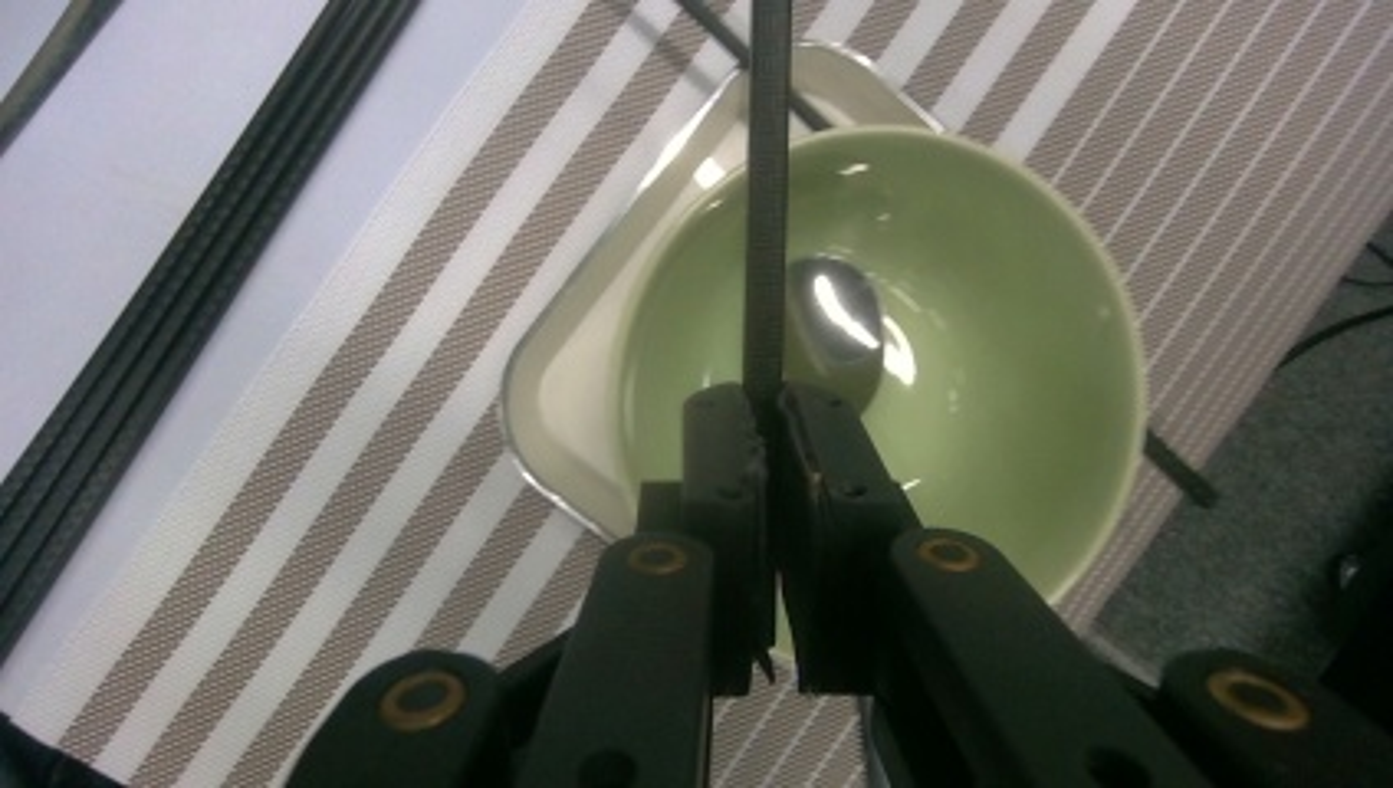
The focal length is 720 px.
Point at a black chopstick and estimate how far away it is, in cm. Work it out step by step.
Pixel: (64, 477)
Opposite edges: (142, 285), (211, 330)
Apparent size = √((211 − 142)² + (330 − 285)²) = 82 px
Real size ≈ 2.2 cm
Distance = focal length × real size / apparent size = 720 × 2.2 / 82 = 19.3 cm
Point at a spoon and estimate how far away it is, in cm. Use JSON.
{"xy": [832, 343], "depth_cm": 19.1}
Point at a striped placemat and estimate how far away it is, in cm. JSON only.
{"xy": [356, 540], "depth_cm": 21.3}
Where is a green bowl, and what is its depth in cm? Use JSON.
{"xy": [1003, 418], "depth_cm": 19.9}
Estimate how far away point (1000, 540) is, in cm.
18.3
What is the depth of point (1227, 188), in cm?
23.2
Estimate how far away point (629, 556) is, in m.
0.07
